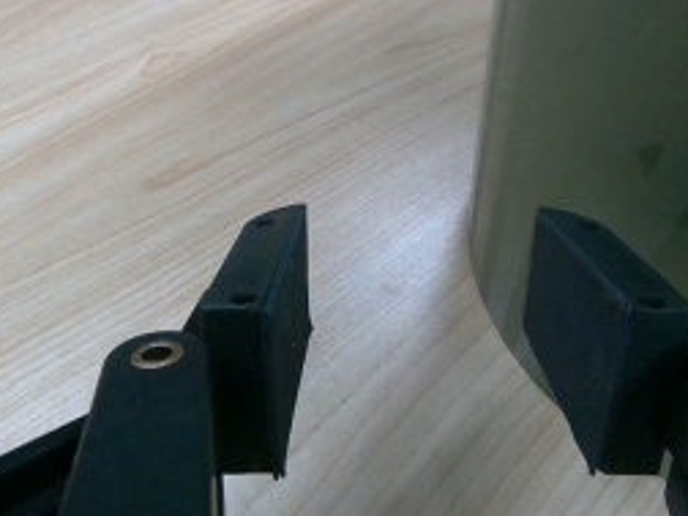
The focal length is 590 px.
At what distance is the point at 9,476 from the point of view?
2.59 inches

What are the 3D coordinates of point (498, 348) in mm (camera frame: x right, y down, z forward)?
(46, 27, 177)

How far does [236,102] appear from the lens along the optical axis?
0.775ft

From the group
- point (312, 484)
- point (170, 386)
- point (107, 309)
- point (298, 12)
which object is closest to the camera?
point (170, 386)

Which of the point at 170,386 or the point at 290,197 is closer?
the point at 170,386

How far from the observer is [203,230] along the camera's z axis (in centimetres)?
20.2

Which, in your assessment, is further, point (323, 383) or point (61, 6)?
point (61, 6)

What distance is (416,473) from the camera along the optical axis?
0.158 m

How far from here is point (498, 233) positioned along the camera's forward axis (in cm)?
16.4

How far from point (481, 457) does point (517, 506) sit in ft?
0.048

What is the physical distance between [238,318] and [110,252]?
13.8 cm

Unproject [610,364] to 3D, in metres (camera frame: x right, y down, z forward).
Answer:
(0.034, 0.014, 0.076)

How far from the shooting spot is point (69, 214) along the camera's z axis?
0.206 meters

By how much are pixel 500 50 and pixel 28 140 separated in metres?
0.179

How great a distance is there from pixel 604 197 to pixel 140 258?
144 mm

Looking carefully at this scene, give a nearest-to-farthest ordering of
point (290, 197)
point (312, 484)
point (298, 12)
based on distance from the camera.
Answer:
point (312, 484)
point (290, 197)
point (298, 12)

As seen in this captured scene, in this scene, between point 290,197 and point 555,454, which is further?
point 290,197

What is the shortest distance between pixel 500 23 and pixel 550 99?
2.4 cm

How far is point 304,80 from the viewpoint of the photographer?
243 mm

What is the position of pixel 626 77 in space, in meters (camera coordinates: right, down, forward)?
(0.052, -0.033, 0.106)

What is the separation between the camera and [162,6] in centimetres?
27.2

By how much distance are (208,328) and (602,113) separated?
0.283ft

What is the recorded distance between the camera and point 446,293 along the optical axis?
18.8 cm
